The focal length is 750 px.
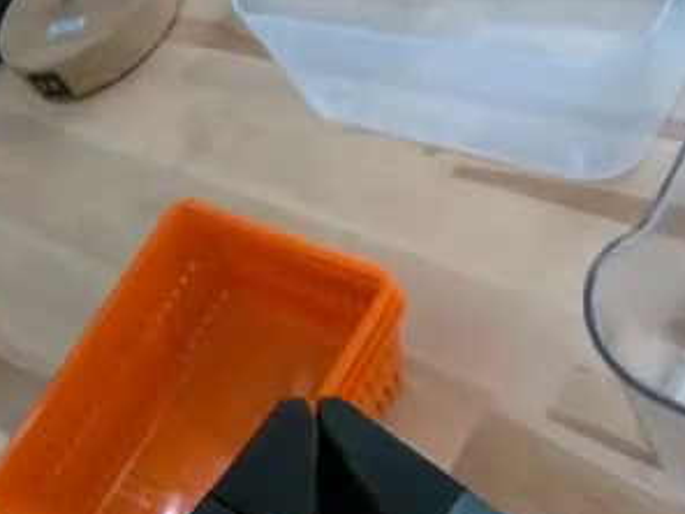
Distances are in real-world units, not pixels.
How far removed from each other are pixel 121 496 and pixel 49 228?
0.669 ft

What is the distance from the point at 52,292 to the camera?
431mm

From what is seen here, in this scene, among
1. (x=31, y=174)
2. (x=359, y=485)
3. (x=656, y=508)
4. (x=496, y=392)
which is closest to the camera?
(x=359, y=485)

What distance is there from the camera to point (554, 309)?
323 mm

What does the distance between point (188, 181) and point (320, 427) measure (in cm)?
36.3

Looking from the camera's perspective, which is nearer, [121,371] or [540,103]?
[121,371]

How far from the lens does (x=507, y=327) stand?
1.066 feet

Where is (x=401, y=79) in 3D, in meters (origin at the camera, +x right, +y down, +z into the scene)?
(0.030, -0.095, 0.419)

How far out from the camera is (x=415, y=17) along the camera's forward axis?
0.440 meters

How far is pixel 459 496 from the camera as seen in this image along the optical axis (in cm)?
7.5

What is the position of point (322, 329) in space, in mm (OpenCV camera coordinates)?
(-10, 33, 340)

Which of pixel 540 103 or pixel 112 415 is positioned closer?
pixel 112 415

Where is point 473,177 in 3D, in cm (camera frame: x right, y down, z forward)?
(6.0, -3.7, 37.1)

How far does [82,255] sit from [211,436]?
6.52 inches

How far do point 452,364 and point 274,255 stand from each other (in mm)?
89

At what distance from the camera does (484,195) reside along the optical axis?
36.4 cm

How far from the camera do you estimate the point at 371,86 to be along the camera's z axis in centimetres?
42.4

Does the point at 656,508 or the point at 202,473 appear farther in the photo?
the point at 202,473

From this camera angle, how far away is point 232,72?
476 mm

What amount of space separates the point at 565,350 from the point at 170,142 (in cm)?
27.0

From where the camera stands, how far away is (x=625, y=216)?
1.094 feet

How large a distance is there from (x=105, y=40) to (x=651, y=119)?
33.4 cm

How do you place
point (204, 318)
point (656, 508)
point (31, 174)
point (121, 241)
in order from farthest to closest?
point (31, 174)
point (121, 241)
point (204, 318)
point (656, 508)
